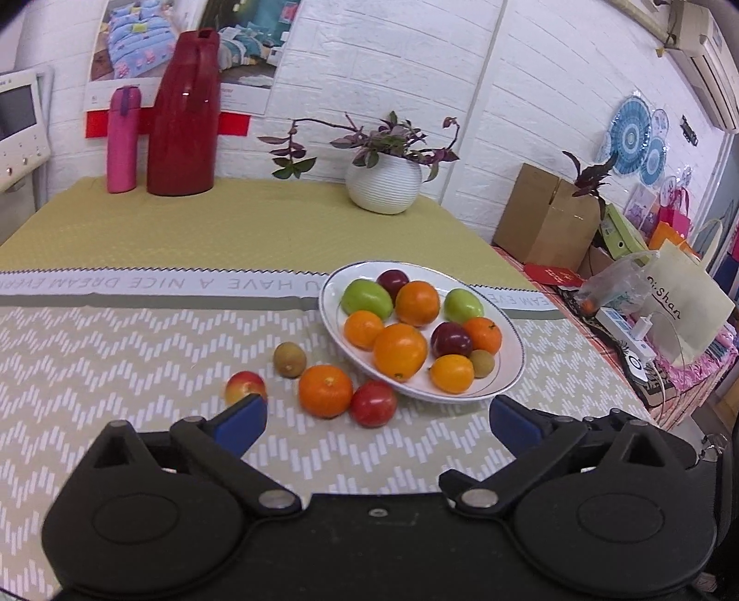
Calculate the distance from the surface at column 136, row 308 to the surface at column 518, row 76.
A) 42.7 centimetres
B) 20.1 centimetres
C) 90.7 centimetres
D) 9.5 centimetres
C
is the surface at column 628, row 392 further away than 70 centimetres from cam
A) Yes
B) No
B
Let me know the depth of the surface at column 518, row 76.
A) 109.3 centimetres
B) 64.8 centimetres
B
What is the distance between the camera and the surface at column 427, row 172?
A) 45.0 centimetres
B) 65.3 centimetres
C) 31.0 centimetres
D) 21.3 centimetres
B
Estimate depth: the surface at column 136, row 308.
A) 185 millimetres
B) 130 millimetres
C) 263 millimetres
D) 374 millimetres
C
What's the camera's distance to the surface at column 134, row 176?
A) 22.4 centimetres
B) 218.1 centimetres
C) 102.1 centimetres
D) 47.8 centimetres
D
